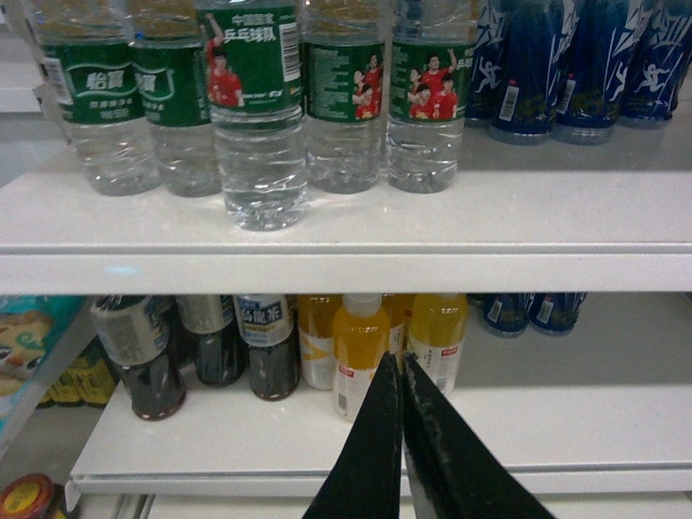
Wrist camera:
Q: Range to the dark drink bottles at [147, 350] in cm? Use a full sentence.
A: The distance between the lens and the dark drink bottles at [147, 350] is 47.0 cm.
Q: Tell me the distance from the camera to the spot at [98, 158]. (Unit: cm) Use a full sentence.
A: The estimated depth of the spot at [98, 158] from the camera is 34.5 cm.
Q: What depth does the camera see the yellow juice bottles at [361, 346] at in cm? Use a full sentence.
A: The z-distance from the camera to the yellow juice bottles at [361, 346] is 45.6 cm.
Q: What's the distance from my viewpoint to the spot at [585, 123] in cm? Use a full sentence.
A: The spot at [585, 123] lies at roughly 47.7 cm from the camera.
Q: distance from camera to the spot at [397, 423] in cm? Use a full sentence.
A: Along the camera's viewing axis, the spot at [397, 423] is 7.5 cm out.
